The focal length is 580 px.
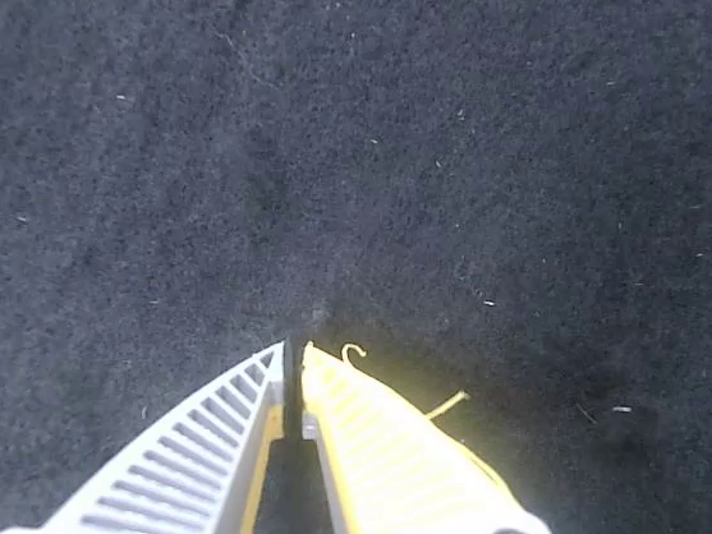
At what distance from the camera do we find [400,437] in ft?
0.30

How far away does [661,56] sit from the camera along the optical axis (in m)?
0.14

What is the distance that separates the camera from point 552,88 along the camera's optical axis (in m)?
0.14

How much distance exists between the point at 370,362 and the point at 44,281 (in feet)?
0.24

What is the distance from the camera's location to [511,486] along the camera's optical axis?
13.4 cm

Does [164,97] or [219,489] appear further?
[164,97]

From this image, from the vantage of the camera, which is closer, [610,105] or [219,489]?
[219,489]

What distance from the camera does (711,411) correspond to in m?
0.14

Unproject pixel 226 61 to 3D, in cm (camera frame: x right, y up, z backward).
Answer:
(-3.0, 4.7, -13.4)

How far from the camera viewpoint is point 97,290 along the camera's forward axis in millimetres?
129

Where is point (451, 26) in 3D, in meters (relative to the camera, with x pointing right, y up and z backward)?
(0.023, 0.057, -0.138)

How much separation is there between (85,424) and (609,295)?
0.12 m

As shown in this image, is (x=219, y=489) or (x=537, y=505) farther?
(x=537, y=505)

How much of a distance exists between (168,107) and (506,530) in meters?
0.11

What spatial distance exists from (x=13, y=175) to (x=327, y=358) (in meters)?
0.08

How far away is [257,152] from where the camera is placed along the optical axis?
0.437ft

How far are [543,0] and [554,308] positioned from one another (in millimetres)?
74

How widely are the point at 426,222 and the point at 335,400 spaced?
50mm

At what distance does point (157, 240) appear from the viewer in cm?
13.1

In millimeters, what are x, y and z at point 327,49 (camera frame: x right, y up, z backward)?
(-7, 51, -136)

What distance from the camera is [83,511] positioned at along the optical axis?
75 millimetres
